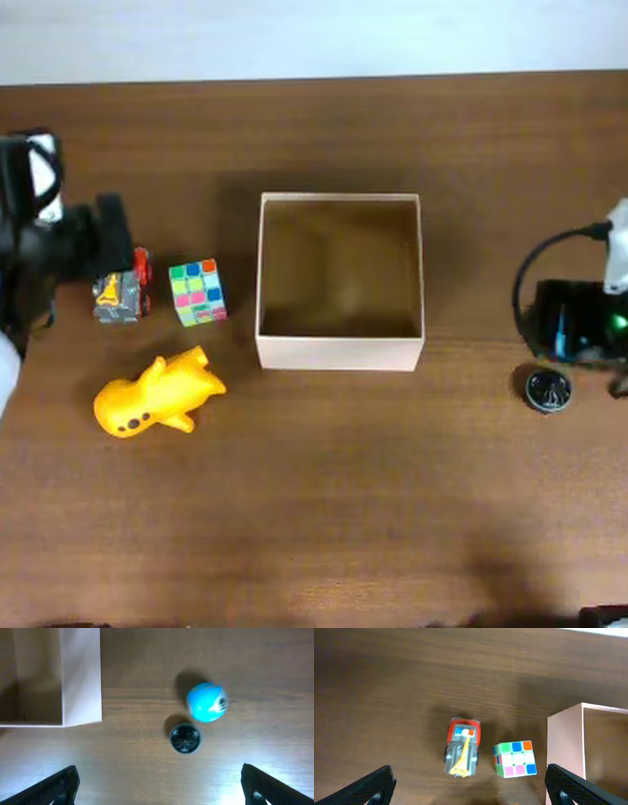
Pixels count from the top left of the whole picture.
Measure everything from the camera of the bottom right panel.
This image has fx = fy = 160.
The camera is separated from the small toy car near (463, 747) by 251 mm.
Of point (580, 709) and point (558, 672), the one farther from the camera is point (558, 672).
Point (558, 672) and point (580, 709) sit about 169 mm from each other.
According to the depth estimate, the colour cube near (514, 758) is 266 mm from the camera.
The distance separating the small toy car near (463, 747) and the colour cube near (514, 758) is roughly 90 mm.
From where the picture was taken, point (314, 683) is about 335 mm away.
